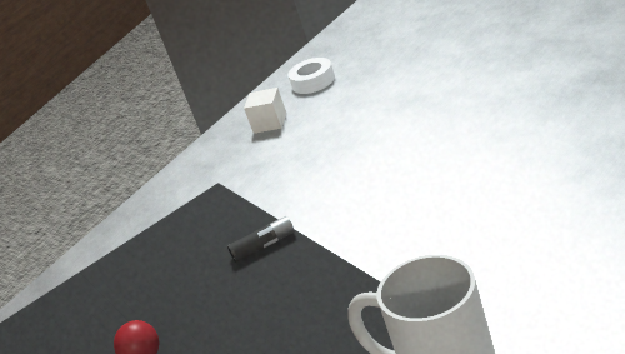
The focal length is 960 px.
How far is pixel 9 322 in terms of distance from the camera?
95.5 centimetres

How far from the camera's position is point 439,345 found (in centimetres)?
65.2

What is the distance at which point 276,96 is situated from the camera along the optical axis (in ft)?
3.689

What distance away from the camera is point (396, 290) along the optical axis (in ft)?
2.289

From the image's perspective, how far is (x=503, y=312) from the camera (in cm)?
77.0

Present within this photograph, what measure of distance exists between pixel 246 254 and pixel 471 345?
314mm

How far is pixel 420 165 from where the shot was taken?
974 millimetres

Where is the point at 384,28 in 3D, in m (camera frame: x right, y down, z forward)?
(0.094, -0.196, 1.266)

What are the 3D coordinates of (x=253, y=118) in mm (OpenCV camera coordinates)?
(-70, -69, 1121)

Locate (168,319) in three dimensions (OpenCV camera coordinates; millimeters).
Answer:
(-134, 132, 884)

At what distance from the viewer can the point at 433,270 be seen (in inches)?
27.51

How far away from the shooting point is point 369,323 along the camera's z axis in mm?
803

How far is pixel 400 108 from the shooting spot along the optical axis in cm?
108.1
